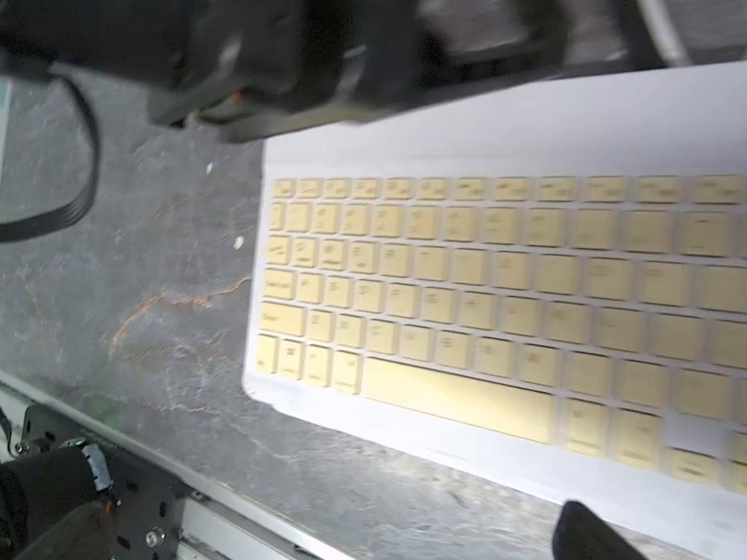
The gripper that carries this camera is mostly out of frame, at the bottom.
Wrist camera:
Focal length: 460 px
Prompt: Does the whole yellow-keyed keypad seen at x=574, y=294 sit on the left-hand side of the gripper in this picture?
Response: nope

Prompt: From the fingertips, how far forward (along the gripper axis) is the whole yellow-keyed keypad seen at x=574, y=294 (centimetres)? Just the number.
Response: 10.1

